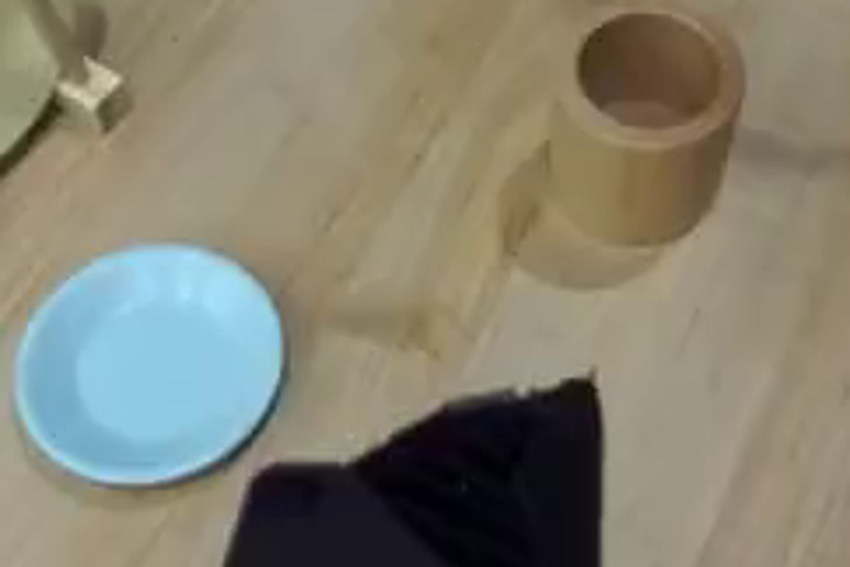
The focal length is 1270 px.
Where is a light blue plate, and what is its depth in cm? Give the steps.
Location: (152, 337)
Edge pixels: (19, 365), (281, 365)
Apparent size = 281 − 19 = 262 px
True size ≈ 7.8 cm
Distance from the camera = focal length × true size ÷ apparent size = 1270 × 7.8 ÷ 262 = 37.8 cm
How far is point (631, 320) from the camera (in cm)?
41.1
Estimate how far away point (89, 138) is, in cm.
43.0
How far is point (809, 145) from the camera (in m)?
0.445
